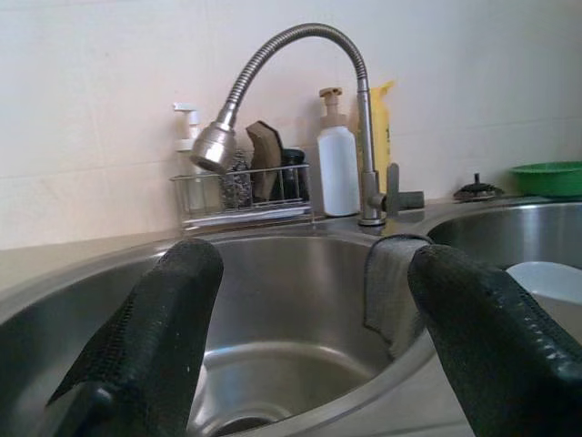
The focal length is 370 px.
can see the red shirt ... 0
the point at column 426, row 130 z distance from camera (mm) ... 599
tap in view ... 1
